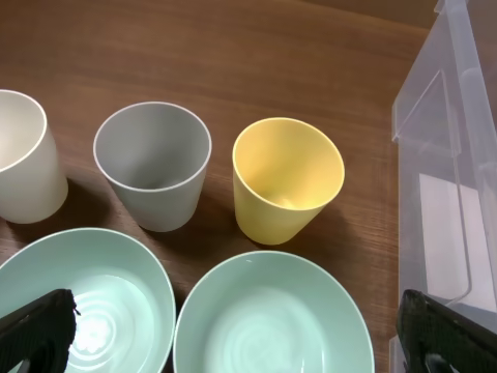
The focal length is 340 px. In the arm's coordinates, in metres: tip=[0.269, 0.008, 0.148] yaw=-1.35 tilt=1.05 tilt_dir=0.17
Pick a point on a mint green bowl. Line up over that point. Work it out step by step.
Mint green bowl: pixel (271, 320)
Going straight down, the gripper lands at: (214, 366)
Gap right in the image ≈ 0.042 m
Gap up in the image ≈ 0.032 m
Image right, in the arm's axes = (cos(yaw), sin(yaw)) = (cos(-1.35), sin(-1.35)) = (0.219, -0.976)
Image up, in the arm's axes = (-sin(yaw), cos(yaw)) = (0.976, 0.219)
Move = gap right · image right + gap up · image up = 0.042 · (0.219, -0.976) + 0.032 · (0.976, 0.219) = (0.040, -0.034) m
Target = tip + move = (0.269, 0.008) + (0.040, -0.034) = (0.309, -0.026) m
Length of the move = √(0.040² + (-0.034)²) = 0.052 m
Already lined up (within 0.02 m)? 0.052 ≥ 0.02, so no
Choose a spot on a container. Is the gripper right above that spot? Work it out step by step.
Container: pixel (480, 108)
Going straight down, the gripper lands at: (214, 366)
Gap right in the image ≈ 0.147 m
Gap up in the image ≈ 0.126 m
Image right, in the arm's axes = (cos(yaw), sin(yaw)) = (cos(-1.35), sin(-1.35)) = (0.219, -0.976)
Image up, in the arm's axes = (-sin(yaw), cos(yaw)) = (0.976, 0.219)
Move = gap right · image right + gap up · image up = 0.147 · (0.219, -0.976) + 0.126 · (0.976, 0.219) = (0.155, -0.116) m
Target = tip + move = (0.269, 0.008) + (0.155, -0.116) = (0.424, -0.108) m
Length of the move = √(0.155² + (-0.116)²) = 0.194 m
Lined up (within 0.02 m)? 0.194 ≥ 0.02, so no
